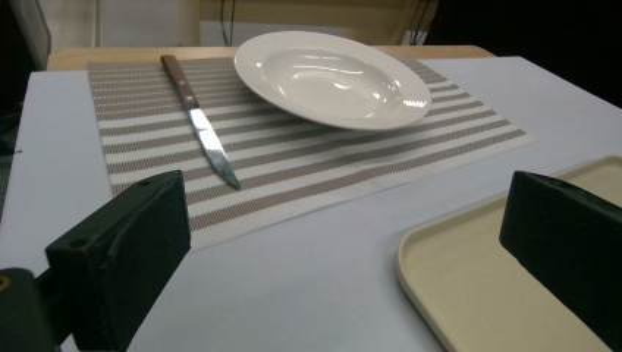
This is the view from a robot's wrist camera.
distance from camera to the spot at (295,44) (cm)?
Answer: About 39.2 cm from the camera.
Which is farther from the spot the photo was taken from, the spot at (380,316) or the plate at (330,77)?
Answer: The plate at (330,77) is deeper.
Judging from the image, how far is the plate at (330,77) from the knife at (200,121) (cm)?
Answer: roughly 17.7 cm
